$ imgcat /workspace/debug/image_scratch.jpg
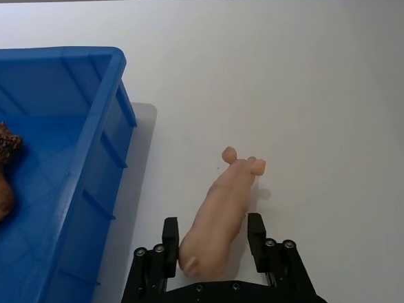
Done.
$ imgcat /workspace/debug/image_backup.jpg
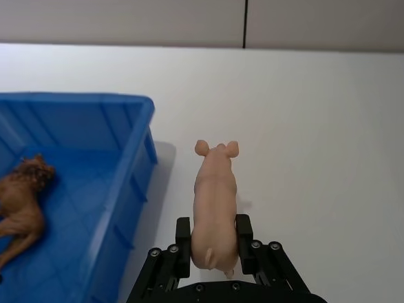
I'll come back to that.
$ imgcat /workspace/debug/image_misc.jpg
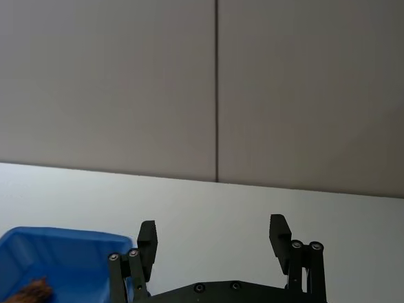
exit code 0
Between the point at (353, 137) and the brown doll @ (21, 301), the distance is 54.9cm.
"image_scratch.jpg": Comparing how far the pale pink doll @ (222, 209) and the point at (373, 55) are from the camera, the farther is the point at (373, 55).
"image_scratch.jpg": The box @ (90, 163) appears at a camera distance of 16.9cm.
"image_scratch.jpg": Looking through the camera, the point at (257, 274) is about 18.6cm away.
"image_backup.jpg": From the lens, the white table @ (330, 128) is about 32.0cm away.
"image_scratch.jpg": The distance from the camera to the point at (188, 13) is 38.3cm.
